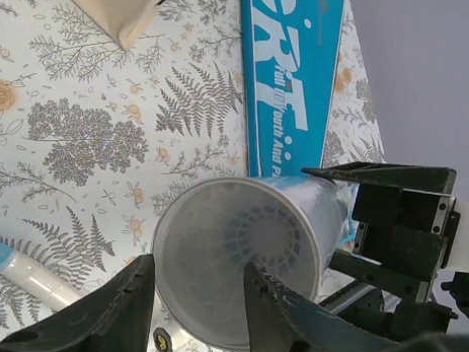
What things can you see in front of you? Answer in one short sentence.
I can see a translucent plastic cup, a box with white lettering, part of a tube, a beige object and a leaf-patterned cloth.

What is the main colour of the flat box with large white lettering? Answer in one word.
Blue

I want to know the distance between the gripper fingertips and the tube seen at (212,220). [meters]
0.026

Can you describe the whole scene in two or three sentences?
I am looking down at a surface covered with a pale cloth printed with ferns, leaves and small flowers. A translucent cup is close to my black fingers, with a lettered box behind it and black mechanical parts on the right. Part of a tube is at the lower left and a beige object is at the top.

